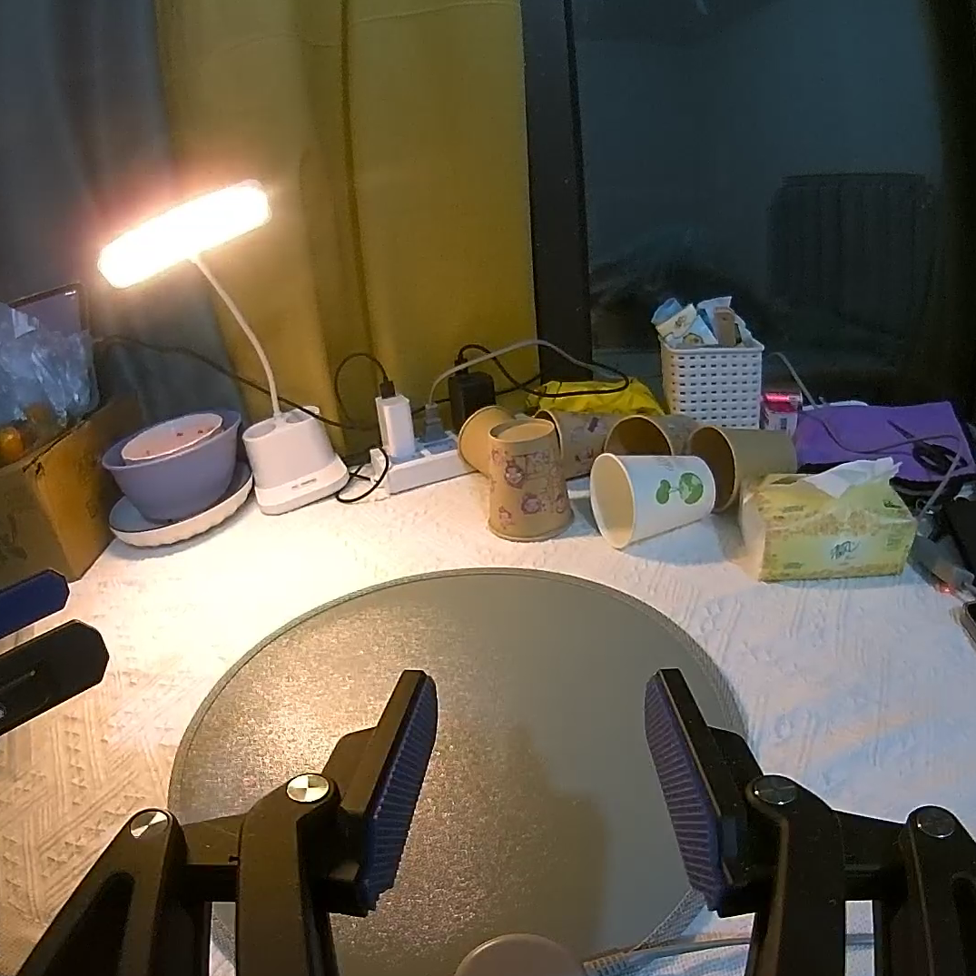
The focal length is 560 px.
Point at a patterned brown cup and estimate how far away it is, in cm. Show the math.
Position in the image: (527, 483)
Endpoints: (530, 417), (530, 541)
Apparent size = 541 - 417 = 124 px
Actual size ≈ 10.1 cm
Depth = focal length · actual size / apparent size = 560 · 10.1 / 124 = 45.6 cm
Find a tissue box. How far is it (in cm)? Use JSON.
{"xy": [830, 524], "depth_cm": 34.8}
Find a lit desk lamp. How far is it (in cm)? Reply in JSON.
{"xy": [185, 233], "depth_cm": 33.3}
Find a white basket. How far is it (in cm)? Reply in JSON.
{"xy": [712, 379], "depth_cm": 53.2}
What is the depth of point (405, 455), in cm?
56.1
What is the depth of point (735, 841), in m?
0.069
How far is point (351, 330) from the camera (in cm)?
55.8
